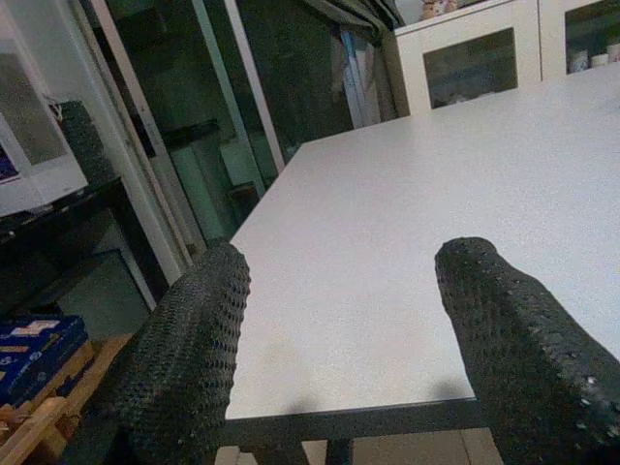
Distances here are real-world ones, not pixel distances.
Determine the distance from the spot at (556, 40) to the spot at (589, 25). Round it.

8 cm

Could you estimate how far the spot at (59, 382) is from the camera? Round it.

92 cm

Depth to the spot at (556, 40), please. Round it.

103 cm

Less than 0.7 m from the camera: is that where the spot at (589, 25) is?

No

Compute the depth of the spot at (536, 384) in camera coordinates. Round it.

6 cm

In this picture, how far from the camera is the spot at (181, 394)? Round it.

6 cm

